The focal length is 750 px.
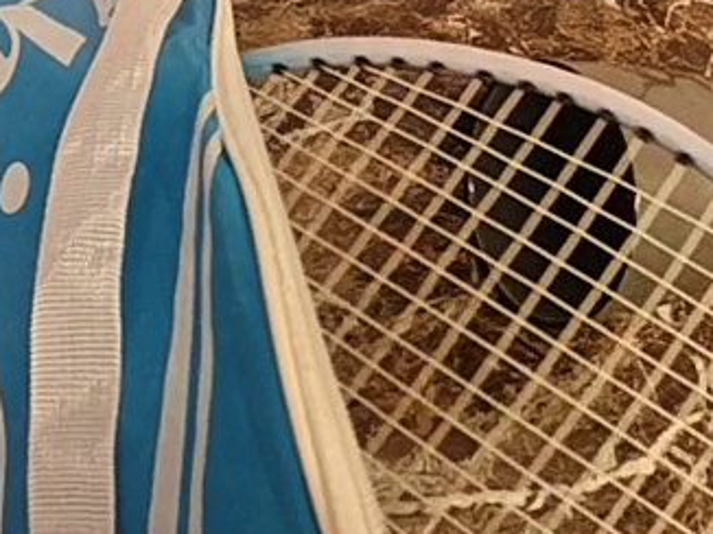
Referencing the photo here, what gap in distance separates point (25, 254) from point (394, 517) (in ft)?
0.439

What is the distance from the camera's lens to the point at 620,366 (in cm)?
27.3

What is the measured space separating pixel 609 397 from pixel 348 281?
0.105m

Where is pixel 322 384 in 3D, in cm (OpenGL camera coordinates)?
(-0.4, -1.5, -9.7)

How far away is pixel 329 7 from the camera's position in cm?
33.1

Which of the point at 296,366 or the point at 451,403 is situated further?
the point at 451,403

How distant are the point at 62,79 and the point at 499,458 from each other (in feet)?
0.595

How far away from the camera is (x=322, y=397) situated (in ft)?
0.315

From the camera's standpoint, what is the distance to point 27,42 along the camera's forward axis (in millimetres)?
204

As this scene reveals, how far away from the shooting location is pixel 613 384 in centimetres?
26.8

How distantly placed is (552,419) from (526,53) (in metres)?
0.184

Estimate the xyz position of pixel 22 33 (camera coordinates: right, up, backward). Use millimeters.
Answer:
(-101, 71, -205)

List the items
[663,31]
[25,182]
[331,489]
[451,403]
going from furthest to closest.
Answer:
[663,31] → [451,403] → [25,182] → [331,489]

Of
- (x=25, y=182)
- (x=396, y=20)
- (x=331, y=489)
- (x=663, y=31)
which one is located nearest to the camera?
(x=331, y=489)

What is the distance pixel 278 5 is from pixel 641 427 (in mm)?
236

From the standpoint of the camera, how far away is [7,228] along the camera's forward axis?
0.590 ft

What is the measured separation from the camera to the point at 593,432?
25.6 centimetres

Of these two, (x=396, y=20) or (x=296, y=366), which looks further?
(x=396, y=20)

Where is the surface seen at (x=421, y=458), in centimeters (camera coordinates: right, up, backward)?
(2.1, -6.2, -23.7)

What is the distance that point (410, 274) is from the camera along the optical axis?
0.271 m

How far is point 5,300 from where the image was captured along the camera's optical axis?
0.563ft

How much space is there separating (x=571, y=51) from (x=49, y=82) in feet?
0.856

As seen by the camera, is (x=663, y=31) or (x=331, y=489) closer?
(x=331, y=489)
